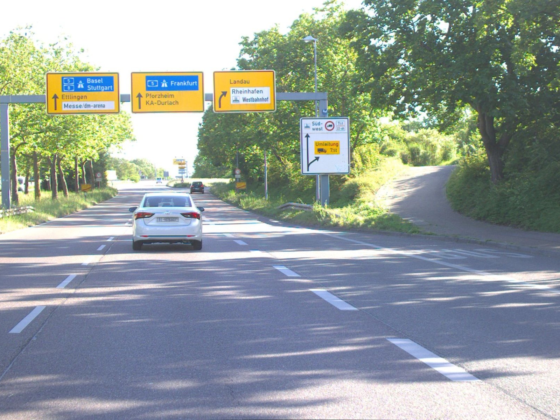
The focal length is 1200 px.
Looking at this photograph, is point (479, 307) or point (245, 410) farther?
point (479, 307)

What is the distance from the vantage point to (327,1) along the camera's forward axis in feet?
212

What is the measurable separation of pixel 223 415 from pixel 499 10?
84.1 feet

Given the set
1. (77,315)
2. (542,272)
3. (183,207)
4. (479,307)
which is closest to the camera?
(77,315)

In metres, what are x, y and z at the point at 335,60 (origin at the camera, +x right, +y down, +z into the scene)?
(2.94, -7.82, 63.22)

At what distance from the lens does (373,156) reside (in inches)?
2633

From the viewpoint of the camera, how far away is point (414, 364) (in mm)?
10377

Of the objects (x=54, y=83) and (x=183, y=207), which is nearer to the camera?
(x=183, y=207)

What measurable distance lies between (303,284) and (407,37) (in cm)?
2356

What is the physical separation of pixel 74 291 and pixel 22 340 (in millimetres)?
5428

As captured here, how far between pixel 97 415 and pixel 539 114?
34547 mm

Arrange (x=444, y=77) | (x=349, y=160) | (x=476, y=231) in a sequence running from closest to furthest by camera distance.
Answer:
(x=476, y=231)
(x=444, y=77)
(x=349, y=160)

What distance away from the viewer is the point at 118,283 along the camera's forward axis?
61.8 ft

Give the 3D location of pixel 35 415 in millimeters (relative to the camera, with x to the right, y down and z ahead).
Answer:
(-1613, 1348, 7939)

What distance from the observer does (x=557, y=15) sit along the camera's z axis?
3778cm

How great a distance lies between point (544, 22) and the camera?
3258 cm

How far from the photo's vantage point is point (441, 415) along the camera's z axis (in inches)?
314

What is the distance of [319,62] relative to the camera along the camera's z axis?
65.4 metres

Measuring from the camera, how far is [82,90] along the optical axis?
186ft

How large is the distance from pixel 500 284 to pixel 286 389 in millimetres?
10699

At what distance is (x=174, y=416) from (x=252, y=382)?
1531 mm

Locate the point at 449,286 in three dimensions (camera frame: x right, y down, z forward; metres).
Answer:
(2.64, 1.19, 18.67)

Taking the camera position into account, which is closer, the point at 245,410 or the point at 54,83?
the point at 245,410
